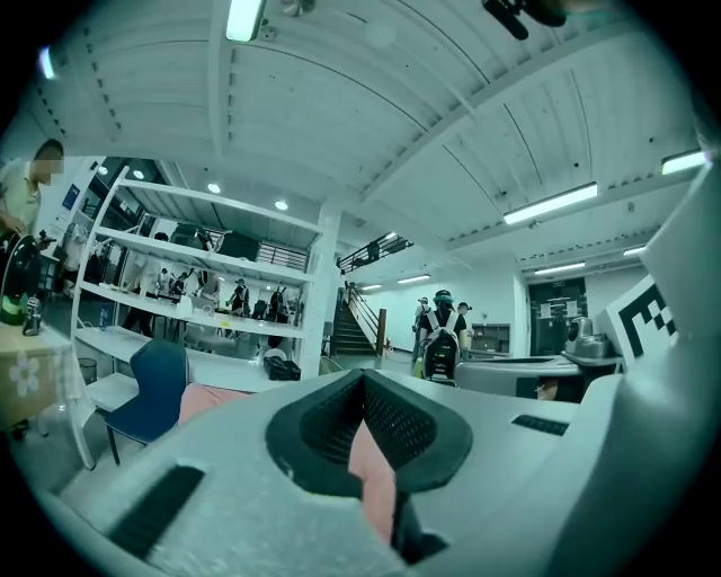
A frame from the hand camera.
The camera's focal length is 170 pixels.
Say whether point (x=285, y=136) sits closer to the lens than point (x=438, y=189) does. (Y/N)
Y

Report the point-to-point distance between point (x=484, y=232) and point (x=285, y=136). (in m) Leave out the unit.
3.1

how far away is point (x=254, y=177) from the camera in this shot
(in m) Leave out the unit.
1.6

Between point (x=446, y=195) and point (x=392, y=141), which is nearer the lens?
point (x=392, y=141)

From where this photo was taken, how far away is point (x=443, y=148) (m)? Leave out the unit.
1.3

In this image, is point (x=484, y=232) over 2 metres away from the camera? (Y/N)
Y

